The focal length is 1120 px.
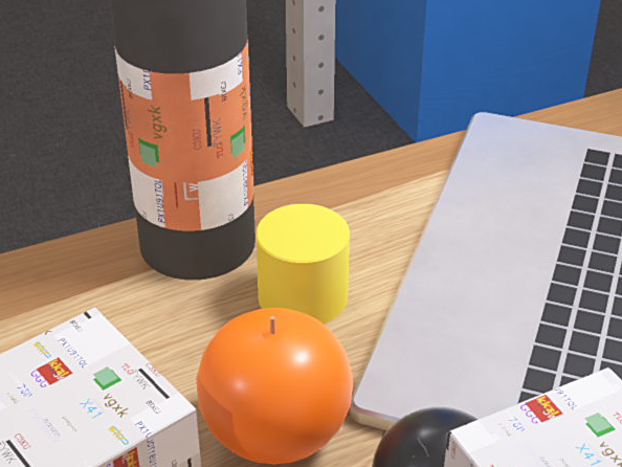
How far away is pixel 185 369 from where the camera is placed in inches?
25.48

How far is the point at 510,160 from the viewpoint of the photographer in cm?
78.9

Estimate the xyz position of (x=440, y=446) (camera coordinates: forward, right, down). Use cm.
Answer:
(51.8, 5.9, 9.8)

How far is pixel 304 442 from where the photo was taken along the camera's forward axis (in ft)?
1.833

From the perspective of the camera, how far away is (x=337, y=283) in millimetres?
663

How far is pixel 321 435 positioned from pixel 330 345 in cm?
4.5

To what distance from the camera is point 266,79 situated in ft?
7.437

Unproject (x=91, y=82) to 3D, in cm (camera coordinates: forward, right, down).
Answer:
(225.9, -44.3, -30.6)

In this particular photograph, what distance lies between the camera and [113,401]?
540mm

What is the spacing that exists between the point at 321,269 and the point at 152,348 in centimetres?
11.1

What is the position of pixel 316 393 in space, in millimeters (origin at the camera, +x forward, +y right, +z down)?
(552, 3, 78)

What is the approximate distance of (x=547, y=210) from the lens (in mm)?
744

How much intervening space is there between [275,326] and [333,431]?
0.202ft

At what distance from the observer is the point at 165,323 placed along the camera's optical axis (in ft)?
2.222

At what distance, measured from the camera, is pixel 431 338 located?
0.650 m
